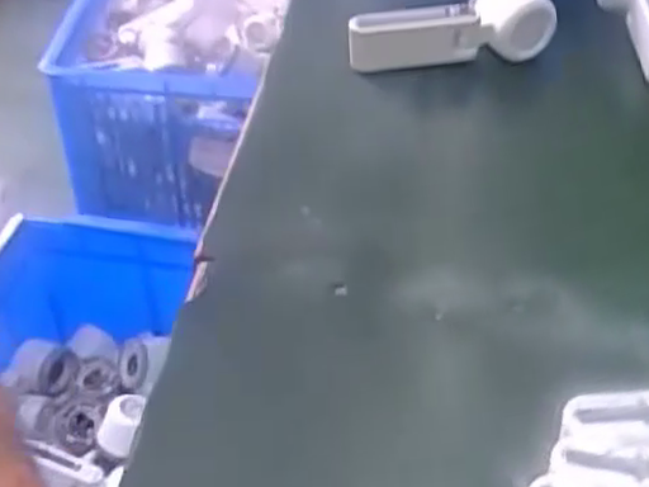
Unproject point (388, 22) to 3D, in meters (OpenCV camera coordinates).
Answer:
(0.045, -0.160, 0.596)

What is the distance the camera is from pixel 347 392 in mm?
436

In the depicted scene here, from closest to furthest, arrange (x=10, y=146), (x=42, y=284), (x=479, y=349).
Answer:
1. (x=479, y=349)
2. (x=42, y=284)
3. (x=10, y=146)

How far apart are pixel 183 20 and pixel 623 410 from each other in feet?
3.269

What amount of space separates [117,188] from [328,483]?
3.067ft

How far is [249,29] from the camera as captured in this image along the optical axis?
1200 millimetres

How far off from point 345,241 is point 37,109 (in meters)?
1.358

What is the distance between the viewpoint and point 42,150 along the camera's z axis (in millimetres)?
1781

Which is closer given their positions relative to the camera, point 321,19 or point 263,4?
point 321,19

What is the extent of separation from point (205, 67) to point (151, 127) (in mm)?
111

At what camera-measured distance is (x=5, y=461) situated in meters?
0.342

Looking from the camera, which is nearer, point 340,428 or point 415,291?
point 340,428

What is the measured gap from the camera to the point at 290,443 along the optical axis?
41.6 cm

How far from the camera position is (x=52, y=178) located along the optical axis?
1.821 meters

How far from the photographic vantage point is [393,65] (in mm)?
625

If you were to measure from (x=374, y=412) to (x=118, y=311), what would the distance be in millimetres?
715

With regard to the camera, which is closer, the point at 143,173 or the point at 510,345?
the point at 510,345

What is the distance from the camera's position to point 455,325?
0.472 meters

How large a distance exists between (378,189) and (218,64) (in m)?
0.685

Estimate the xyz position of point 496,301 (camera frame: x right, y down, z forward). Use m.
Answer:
(0.100, 0.034, 0.488)

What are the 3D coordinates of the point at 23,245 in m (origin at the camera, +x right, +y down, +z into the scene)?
(-0.344, -0.002, 1.051)

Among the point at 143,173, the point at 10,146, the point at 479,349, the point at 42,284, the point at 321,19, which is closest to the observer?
the point at 479,349

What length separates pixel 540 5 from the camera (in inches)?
23.26
